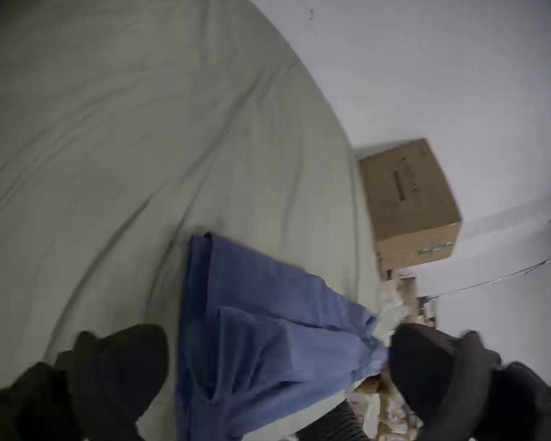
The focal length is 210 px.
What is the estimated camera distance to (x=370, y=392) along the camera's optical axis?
96.3 centimetres

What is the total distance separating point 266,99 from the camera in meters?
0.318

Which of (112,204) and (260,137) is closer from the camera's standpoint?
(112,204)

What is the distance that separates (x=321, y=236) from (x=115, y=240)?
30.8cm

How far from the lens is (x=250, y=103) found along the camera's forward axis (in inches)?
10.58

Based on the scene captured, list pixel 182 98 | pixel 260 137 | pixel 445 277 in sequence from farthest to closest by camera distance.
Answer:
pixel 445 277 → pixel 260 137 → pixel 182 98

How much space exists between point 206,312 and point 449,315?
3.758m

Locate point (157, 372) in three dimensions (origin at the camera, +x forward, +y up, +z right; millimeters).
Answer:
(59, -60, -48)

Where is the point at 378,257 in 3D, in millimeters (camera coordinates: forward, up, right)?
(1048, -202, 577)

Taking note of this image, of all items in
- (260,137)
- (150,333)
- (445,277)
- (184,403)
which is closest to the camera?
(150,333)

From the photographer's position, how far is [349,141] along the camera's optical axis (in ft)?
3.835

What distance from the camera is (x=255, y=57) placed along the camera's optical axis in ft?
1.113

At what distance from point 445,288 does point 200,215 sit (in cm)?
353.9

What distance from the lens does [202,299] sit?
137 mm

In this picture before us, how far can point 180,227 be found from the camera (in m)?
0.139

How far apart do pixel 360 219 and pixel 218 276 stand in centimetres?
68.2

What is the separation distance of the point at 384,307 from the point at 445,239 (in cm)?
53.0

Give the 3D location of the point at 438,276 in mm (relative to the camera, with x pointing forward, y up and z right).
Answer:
(2345, -797, 2399)

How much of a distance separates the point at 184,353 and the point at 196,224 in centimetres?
9.4

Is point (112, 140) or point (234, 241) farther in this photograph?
point (234, 241)

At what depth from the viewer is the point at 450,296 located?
234.7cm

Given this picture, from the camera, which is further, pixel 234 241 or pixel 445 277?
pixel 445 277

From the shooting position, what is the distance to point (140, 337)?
6.0 cm
